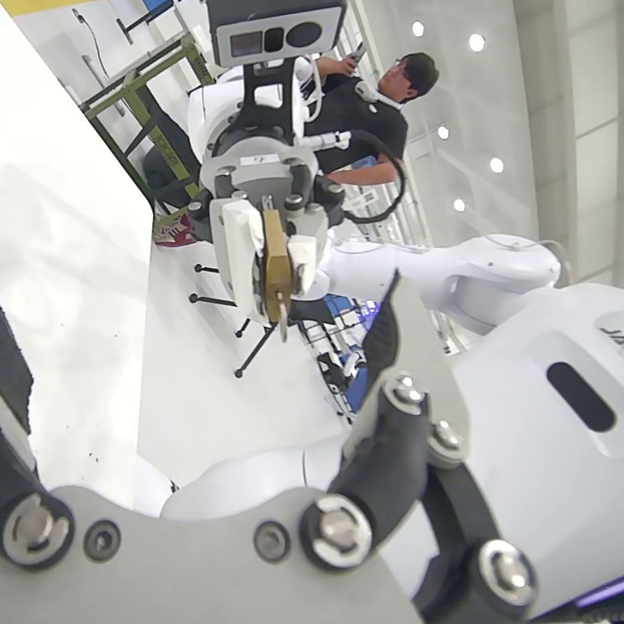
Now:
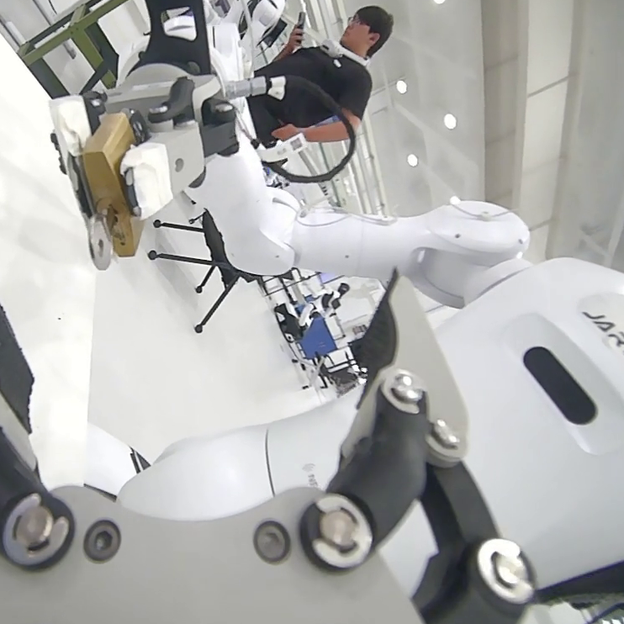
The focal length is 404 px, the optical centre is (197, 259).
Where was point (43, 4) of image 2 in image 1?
[97, 69]
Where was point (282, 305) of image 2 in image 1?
[326, 354]
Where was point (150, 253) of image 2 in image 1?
[190, 296]
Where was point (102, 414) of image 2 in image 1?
[142, 452]
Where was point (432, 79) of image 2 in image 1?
[475, 124]
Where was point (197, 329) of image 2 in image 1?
[237, 373]
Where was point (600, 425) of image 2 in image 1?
[619, 432]
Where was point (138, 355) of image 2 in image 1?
[178, 396]
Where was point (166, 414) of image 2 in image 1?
[206, 458]
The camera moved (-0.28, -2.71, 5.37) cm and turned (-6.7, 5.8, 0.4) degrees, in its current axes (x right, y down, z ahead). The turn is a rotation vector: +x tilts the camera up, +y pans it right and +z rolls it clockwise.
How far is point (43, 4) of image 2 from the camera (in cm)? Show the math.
Same point in image 1: (97, 69)
Lens distortion: too large to triangulate
Depth ≈ 261.6 cm
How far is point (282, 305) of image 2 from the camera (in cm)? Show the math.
Same point in image 1: (326, 354)
Lens distortion: small
With the camera's turn undone = (326, 354) rotated by (6.7, -5.8, -0.4) degrees = (281, 303)
Shift in y = 303 - 305 = -2 px, too small to triangulate
Depth ≈ 539.6 cm
